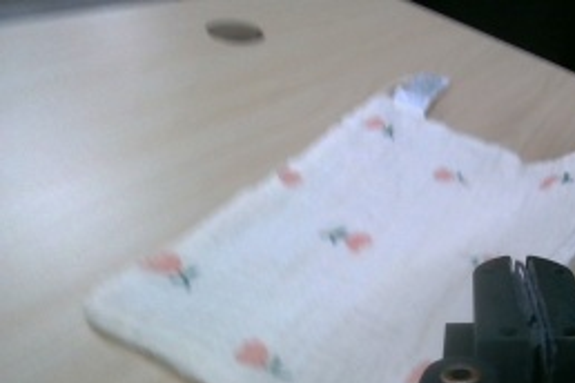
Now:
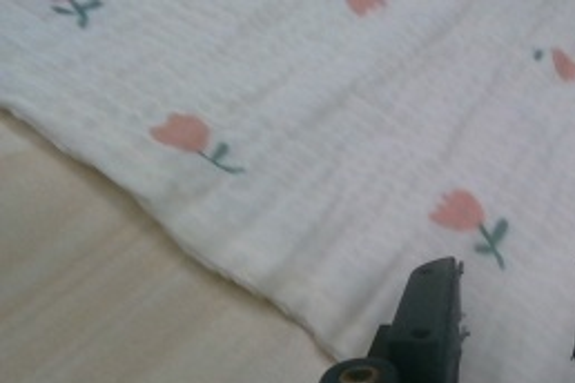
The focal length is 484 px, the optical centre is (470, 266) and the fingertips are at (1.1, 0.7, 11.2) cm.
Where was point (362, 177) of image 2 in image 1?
[364, 373]
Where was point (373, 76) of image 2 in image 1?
[367, 298]
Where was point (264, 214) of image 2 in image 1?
out of view
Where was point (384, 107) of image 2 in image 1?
[375, 320]
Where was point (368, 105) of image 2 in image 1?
[365, 320]
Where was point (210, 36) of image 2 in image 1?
[264, 283]
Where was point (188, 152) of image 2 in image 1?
[257, 367]
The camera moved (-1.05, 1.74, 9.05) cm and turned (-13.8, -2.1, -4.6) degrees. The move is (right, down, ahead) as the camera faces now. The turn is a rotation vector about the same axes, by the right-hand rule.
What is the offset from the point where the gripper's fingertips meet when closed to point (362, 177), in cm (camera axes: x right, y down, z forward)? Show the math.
Same point in image 1: (364, 373)
Lens distortion: small
Corrected for the turn = (364, 373) rotated by (13.8, 2.1, 4.6) degrees = (381, 247)
Disparity in y = 247 - 177 = 70 px
Pixels from centre = 247 - 266 = -19 px
Depth = (focal length * move down - pixels from centre * move ahead) / disparity = (484 * 1.74 - (-19) * 9.05) / 70 = (842.16 - (-171.95)) / 70 = 1014.11 / 70 = 14.5 cm
Right of the camera = (x - centre x) * depth / focal length = (362 - 470) * 14.5 / 484 = -3.2 cm
Down from the camera = (y - centre y) * depth / focal length = (177 - 266) * 14.5 / 484 = -2.7 cm
Offset = (right, down, depth) - fingertips = (-3.2, -2.7, 14.5) - (1.1, 0.7, 11.2) = (-4.3, -3.4, 3.3) cm
Would the fingertips close on that exact spot? no
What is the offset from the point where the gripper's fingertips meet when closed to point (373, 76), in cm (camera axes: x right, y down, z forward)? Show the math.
Same point in image 1: (367, 298)
Lens distortion: small
Corrected for the turn = (367, 298) rotated by (13.8, 2.1, 4.6) degrees = (387, 173)
Disparity in y = 173 - 76 = 97 px
Pixels from centre = 173 - 266 = -93 px
Depth = (focal length * move down - pixels from centre * move ahead) / disparity = (484 * 1.74 - (-93) * 9.05) / 97 = (842.16 - (-841.65)) / 97 = 1683.81 / 97 = 17.4 cm
Right of the camera = (x - centre x) * depth / focal length = (373 - 470) * 17.4 / 484 = -3.5 cm
Down from the camera = (y - centre y) * depth / focal length = (76 - 266) * 17.4 / 484 = -6.8 cm
Offset = (right, down, depth) - fingertips = (-3.5, -6.8, 17.4) - (1.1, 0.7, 11.2) = (-4.6, -7.5, 6.2) cm
Would the fingertips close on that exact spot? no
